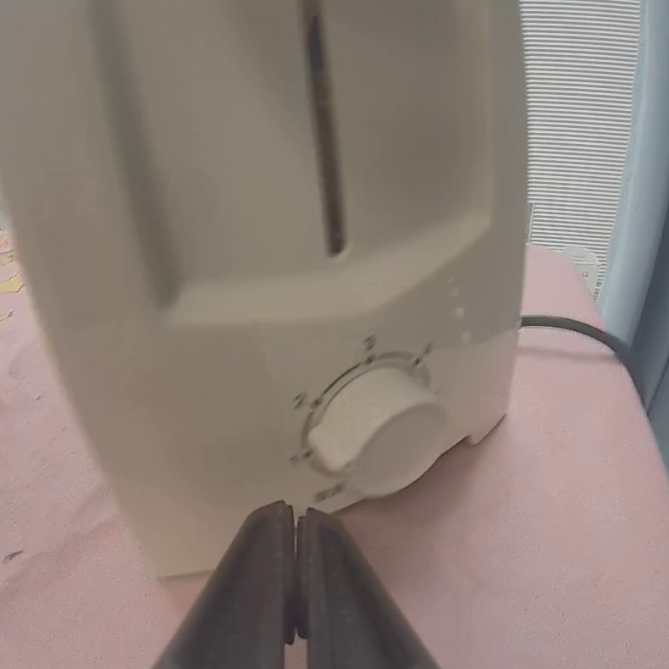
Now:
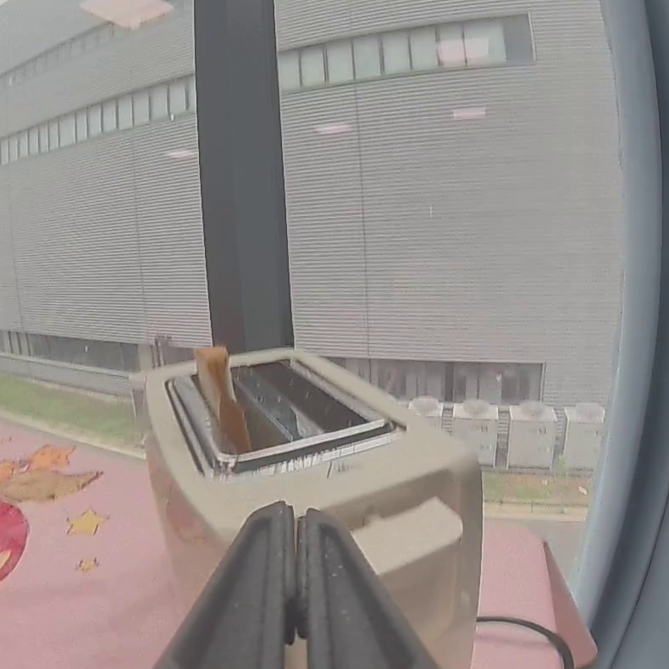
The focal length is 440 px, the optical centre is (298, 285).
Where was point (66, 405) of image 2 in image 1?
hidden
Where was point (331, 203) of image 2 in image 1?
out of view
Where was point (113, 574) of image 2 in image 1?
[29, 322]
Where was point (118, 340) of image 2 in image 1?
hidden
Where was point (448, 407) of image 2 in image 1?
hidden
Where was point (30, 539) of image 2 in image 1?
out of view
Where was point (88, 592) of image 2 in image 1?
out of view
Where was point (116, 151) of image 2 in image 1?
out of view
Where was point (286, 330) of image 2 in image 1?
hidden
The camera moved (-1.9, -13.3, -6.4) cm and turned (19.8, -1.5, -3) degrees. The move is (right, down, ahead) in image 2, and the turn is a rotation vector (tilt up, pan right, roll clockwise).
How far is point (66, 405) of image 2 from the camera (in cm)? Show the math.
In image 1: hidden, so can't triangulate
Depth ≈ 101.9 cm
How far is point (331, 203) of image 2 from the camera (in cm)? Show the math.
In image 1: out of view, so can't triangulate
Depth ≈ 68.7 cm
